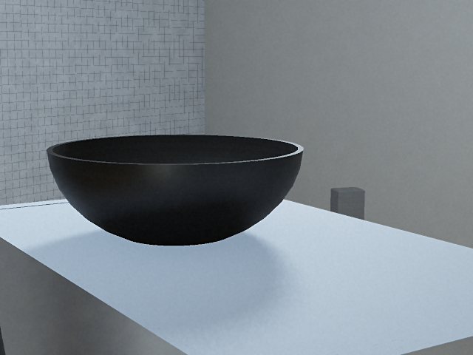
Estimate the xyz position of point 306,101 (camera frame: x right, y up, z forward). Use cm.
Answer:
(32.1, 34.9, 386.5)

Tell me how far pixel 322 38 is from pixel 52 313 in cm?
347.4

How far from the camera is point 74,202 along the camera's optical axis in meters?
0.433

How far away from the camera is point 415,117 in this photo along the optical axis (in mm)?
3535

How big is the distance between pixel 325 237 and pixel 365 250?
34mm

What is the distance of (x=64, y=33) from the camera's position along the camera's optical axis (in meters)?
3.498

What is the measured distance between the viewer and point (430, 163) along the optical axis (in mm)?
3518

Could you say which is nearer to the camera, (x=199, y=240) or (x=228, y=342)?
(x=228, y=342)

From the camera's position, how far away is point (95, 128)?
368.4 cm

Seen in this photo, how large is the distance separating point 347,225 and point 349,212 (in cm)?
263.8

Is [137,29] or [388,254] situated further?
[137,29]

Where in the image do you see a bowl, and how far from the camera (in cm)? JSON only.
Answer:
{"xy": [175, 189], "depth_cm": 39.9}

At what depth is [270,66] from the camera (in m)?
3.968

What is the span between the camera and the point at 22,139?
338.1 centimetres

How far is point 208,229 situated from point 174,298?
78 mm

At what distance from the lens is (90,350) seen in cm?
36.1

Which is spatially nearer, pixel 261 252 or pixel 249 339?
pixel 249 339

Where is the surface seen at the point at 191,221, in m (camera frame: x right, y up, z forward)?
(-0.022, -0.022, 0.413)
